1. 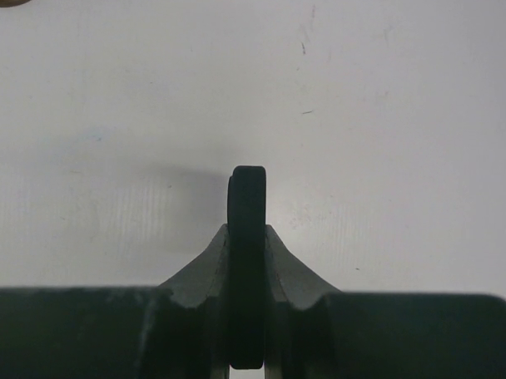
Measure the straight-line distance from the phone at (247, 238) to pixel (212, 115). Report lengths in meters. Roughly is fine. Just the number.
0.22
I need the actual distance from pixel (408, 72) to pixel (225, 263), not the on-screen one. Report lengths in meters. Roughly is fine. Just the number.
0.36
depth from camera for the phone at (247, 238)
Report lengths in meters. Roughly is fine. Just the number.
0.12
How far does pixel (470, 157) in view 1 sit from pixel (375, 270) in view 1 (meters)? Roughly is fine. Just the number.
0.18
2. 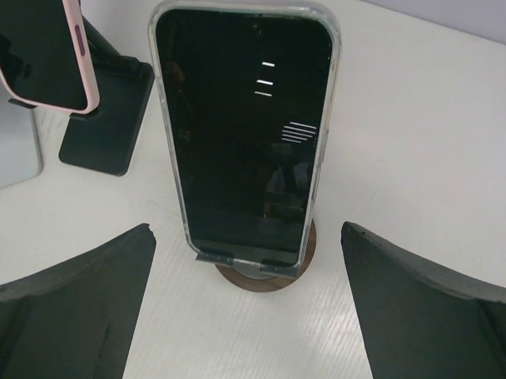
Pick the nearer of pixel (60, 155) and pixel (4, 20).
pixel (4, 20)
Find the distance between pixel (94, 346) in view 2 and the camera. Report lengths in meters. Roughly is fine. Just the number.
0.09
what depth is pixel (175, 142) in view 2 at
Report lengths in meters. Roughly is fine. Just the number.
0.16
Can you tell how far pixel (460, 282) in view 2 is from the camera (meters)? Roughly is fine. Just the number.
0.08
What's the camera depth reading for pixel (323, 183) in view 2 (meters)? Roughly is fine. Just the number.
0.29
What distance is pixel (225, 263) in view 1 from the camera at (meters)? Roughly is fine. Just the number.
0.10
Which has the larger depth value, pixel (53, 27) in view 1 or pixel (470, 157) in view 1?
pixel (470, 157) in view 1
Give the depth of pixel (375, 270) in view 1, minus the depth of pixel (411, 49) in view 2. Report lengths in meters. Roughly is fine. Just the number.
0.05
